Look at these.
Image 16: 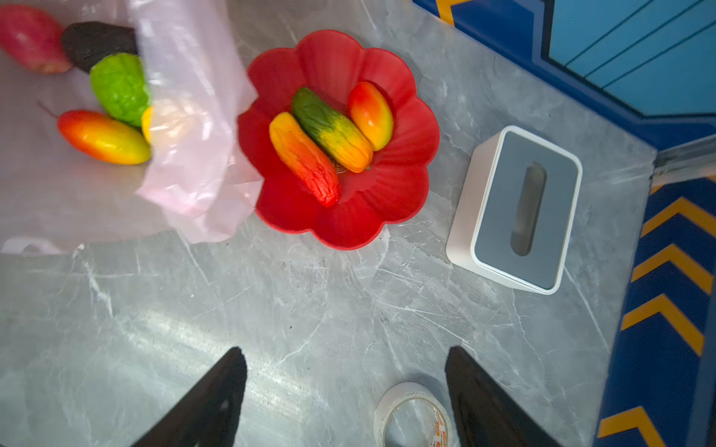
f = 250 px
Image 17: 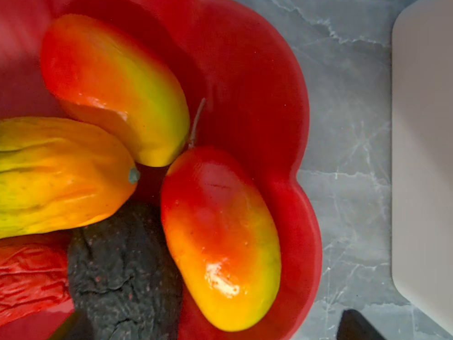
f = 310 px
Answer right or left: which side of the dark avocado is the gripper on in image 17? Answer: Right
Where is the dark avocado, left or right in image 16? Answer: Left
